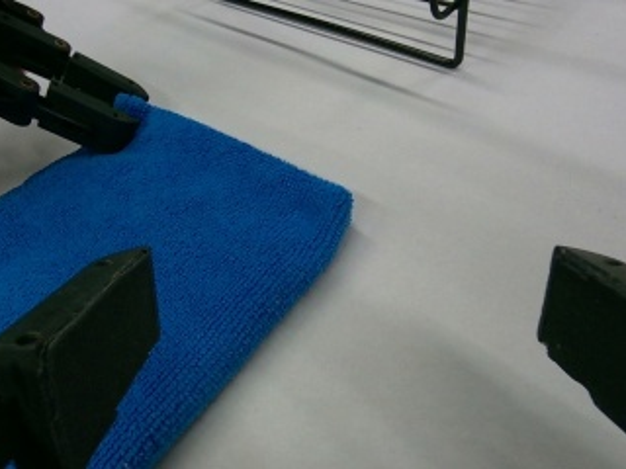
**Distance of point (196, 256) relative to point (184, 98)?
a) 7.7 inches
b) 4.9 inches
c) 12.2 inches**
b

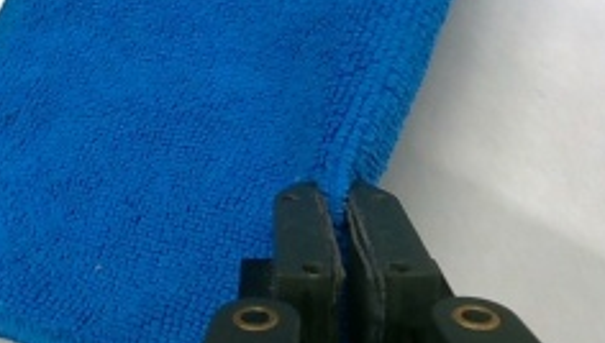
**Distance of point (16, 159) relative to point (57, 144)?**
0.5 inches.

